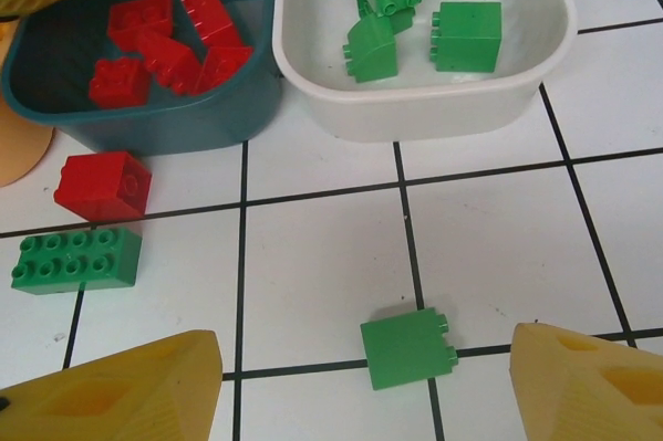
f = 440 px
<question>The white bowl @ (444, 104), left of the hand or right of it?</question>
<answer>right</answer>
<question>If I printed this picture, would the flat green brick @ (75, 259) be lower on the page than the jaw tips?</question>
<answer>no</answer>
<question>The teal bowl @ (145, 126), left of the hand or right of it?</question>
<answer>left</answer>
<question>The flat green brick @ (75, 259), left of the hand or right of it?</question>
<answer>left</answer>
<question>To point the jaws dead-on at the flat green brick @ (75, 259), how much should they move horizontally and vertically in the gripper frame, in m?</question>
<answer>0.159 metres left, 0.071 metres down</answer>
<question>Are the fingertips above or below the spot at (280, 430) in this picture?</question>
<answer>above</answer>
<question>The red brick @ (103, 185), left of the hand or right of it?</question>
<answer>left</answer>
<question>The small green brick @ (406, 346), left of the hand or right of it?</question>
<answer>right</answer>
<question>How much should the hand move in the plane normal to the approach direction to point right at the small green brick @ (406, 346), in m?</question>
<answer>0.023 metres right, 0.089 metres down</answer>
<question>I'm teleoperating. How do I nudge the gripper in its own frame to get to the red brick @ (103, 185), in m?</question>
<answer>0.150 metres left, 0.038 metres down, 0.162 metres forward</answer>
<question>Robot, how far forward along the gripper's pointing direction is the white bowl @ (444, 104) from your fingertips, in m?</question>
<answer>approx. 0.152 metres</answer>
